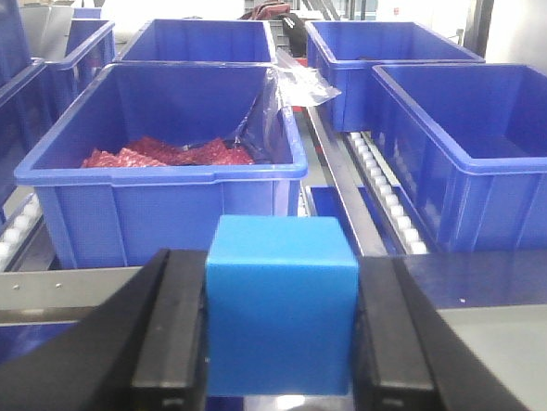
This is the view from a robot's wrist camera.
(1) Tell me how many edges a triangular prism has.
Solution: Nine edges.
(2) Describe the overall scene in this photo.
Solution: A bright blue block sits between two dark, blurry gripper fingers in the foreground. Behind it, several open blue plastic bins stand in rows along metal rails, some of them with small white rollers. One of the nearer bins has crumpled red packages inside.
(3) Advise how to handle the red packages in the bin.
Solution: Grip them gently to avoid tearing the wrapping.
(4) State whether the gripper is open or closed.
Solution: The gripper is closed around a bright blue block.
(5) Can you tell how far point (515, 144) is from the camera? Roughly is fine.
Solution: 99 cm
